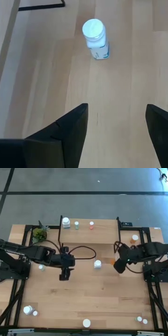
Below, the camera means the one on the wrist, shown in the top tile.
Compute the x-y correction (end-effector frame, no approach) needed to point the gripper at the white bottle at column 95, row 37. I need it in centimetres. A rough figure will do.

3 cm left, 4 cm up

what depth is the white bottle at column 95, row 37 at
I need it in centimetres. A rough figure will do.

about 27 cm

